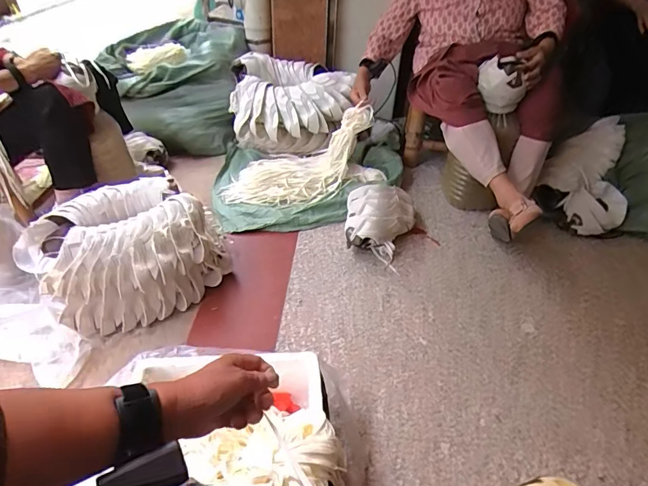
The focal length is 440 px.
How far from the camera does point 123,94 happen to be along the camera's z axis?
203.1 centimetres

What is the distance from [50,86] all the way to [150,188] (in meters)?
0.58

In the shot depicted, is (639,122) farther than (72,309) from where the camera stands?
Yes

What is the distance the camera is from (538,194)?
142.9cm

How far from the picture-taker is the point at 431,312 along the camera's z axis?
113.5 centimetres

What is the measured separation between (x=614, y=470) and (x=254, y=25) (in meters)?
1.76

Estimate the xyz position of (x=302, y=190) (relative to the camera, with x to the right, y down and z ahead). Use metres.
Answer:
(-0.074, -0.181, 1.512)

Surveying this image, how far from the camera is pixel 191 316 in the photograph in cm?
116.4

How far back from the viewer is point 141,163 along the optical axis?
1894 mm

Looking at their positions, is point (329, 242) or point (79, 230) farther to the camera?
point (329, 242)

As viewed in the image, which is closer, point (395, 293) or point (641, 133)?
point (395, 293)

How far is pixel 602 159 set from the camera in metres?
1.45

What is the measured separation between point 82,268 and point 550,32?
1394 millimetres

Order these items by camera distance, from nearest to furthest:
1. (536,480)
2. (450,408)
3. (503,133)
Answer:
1. (536,480)
2. (450,408)
3. (503,133)

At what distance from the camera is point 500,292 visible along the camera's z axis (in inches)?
47.07

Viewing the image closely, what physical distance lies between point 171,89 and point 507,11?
1.31m

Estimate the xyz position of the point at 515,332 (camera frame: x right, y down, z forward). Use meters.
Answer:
(0.479, 0.225, 1.091)

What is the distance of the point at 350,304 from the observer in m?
1.16

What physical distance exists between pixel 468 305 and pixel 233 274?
0.65 meters

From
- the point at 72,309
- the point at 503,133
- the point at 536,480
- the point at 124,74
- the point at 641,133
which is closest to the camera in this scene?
the point at 536,480

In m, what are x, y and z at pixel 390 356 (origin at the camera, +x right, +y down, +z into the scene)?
(0.157, 0.269, 1.036)

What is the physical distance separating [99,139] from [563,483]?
1663mm

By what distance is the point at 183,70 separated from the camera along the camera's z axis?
5.836 feet
